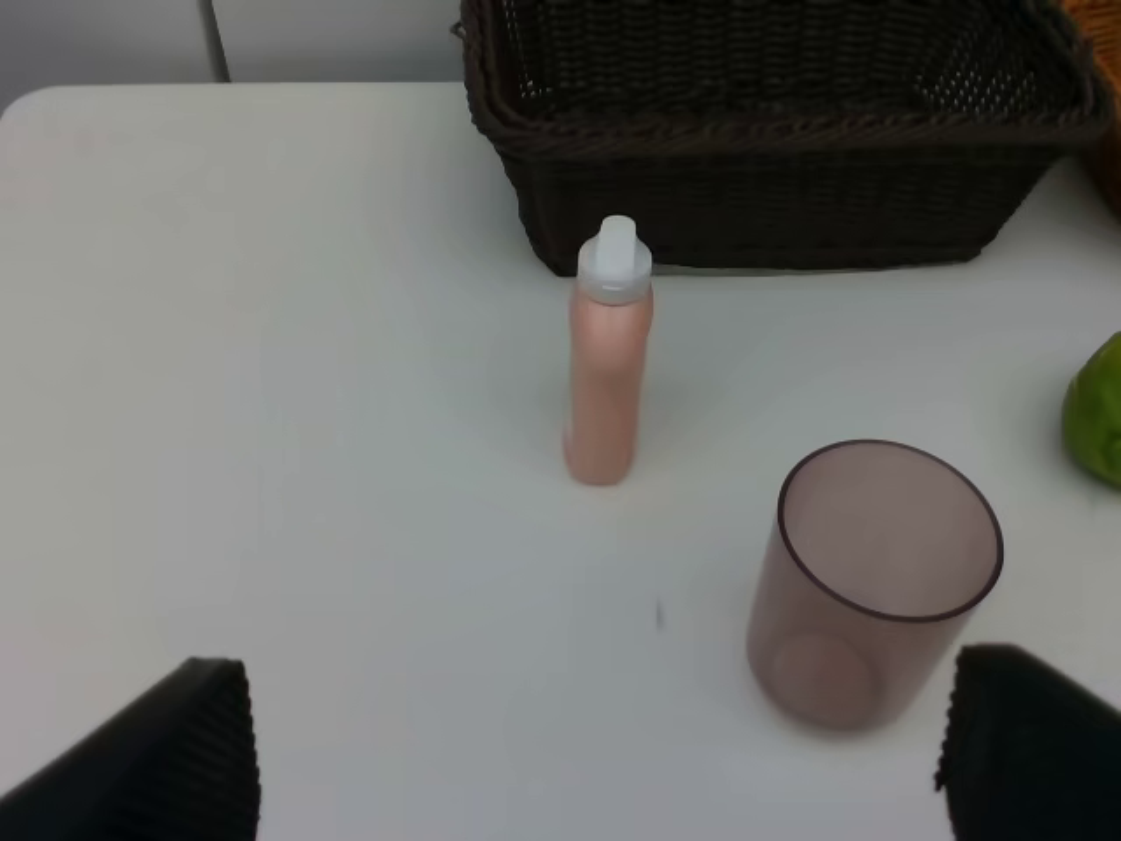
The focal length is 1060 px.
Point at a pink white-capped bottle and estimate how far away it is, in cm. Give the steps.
Pixel: (608, 354)
Edge pixels: (570, 349), (645, 352)
Size in pixels = sqrt((645 - 570)^2 + (352 - 349)^2) = 75 px
Actual size: about 3.0 cm
Depth = focal length * actual size / size in pixels = 1060 * 3.0 / 75 = 42.4 cm
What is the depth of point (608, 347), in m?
0.408
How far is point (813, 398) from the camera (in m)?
0.509
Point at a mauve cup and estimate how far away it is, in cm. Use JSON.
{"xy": [873, 586], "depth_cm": 40.1}
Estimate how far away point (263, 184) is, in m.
0.594
